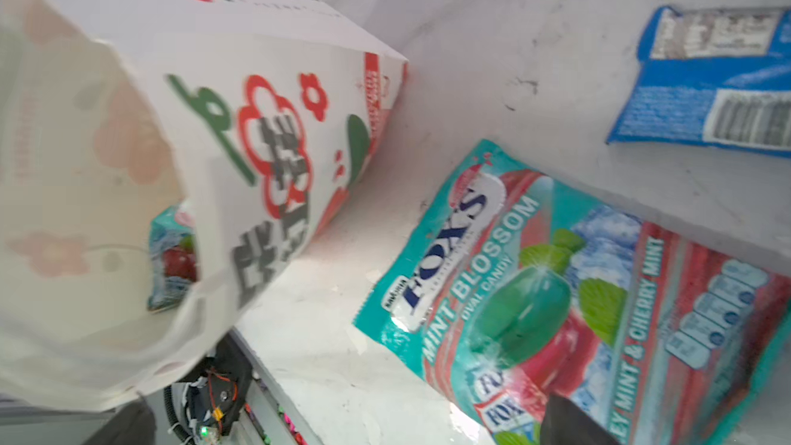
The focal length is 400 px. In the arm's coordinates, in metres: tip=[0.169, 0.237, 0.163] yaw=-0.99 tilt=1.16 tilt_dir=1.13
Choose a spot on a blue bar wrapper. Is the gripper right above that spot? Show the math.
Blue bar wrapper: at (776, 82)
Going straight down, the gripper lands at: (594, 401)
Offset right in the image ≈ 0.096 m
Offset up in the image ≈ 0.102 m
Image right, in the arm's axes = (cos(yaw), sin(yaw)) = (cos(-0.99), sin(-0.99)) = (0.549, -0.836)
Image up, in the arm's axes = (-sin(yaw), cos(yaw)) = (0.836, 0.549)
Move = offset right × image right + offset up × image up = 0.096 × (0.549, -0.836) + 0.102 × (0.836, 0.549) = (0.138, -0.024) m
New position = tip + move = (0.169, 0.237) + (0.138, -0.024) = (0.307, 0.213) m
Distance to move = √(0.138² + (-0.024)²) = 0.140 m
Lined up (within 0.02 m)? 0.140 ≥ 0.02, so no
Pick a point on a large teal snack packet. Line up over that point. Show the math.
Large teal snack packet: at (537, 296)
Going straight down, the gripper lands at: (594, 401)
Offset right in the image ≈ -0.001 m
Offset up in the image ≈ 0.040 m
Image right, in the arm's axes = (cos(yaw), sin(yaw)) = (cos(-0.99), sin(-0.99)) = (0.549, -0.836)
Image up, in the arm's axes = (-sin(yaw), cos(yaw)) = (0.836, 0.549)
Move = offset right × image right + offset up × image up = -0.001 × (0.549, -0.836) + 0.040 × (0.836, 0.549) = (0.033, 0.023) m
New position = tip + move = (0.169, 0.237) + (0.033, 0.023) = (0.202, 0.260) m
Distance to move = √(0.033² + 0.023²) = 0.040 m
Lined up before moving (within 0.02 m)? 0.040 ≥ 0.02, so no
